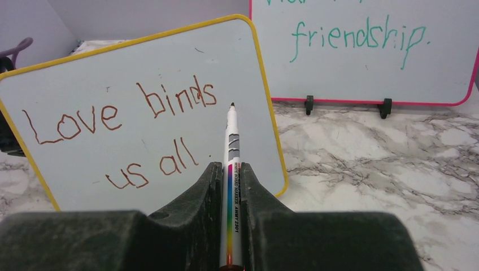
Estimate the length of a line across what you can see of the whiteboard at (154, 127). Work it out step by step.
True size ≈ 34.5 cm
Edges: (27, 156), (270, 101)
Apparent size = √((270 − 27)² + (156 − 101)²) = 249 px
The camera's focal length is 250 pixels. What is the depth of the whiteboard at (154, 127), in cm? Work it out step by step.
Depth = focal length × true size ÷ apparent size = 250 × 34.5 ÷ 249 = 34.6 cm
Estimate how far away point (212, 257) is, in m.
0.09
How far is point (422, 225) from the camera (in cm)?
37.0
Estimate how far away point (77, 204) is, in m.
0.36
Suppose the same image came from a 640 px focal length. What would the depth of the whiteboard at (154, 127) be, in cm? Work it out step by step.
Depth = focal length × true size ÷ apparent size = 640 × 34.5 ÷ 249 = 88.7 cm
